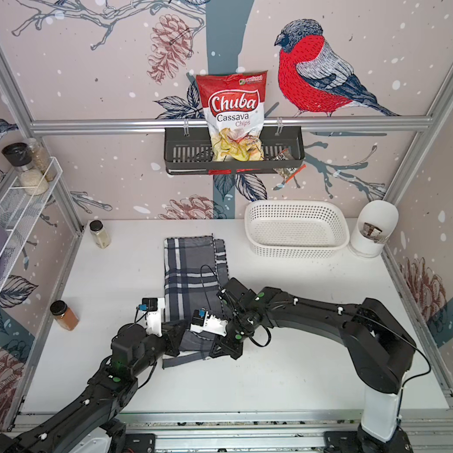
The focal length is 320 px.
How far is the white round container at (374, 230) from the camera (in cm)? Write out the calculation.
Edge pixels: (367, 259), (381, 201)
Actual size ~ 20.4 cm
Apparent size = sqrt((381 - 367)**2 + (259 - 201)**2) = 60 px
Depth = focal length * actual size / apparent size = 320 * 20.4 / 60 = 108.8 cm
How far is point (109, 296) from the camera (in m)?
1.047
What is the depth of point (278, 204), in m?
1.207
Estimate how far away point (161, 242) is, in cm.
117.8
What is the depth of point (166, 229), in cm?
124.0
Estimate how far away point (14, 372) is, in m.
0.894
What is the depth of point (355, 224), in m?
1.081
